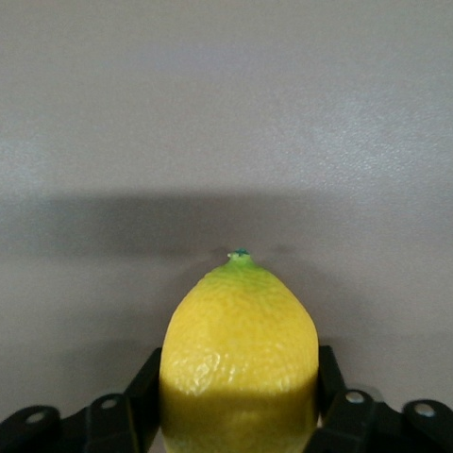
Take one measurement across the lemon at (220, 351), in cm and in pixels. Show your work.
Physical size ≈ 5.4 cm
Endpoints: (162, 351), (317, 351)
Apparent size = 317 - 162 = 155 px
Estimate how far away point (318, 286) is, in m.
0.159
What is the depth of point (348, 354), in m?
0.162
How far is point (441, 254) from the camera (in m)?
0.156
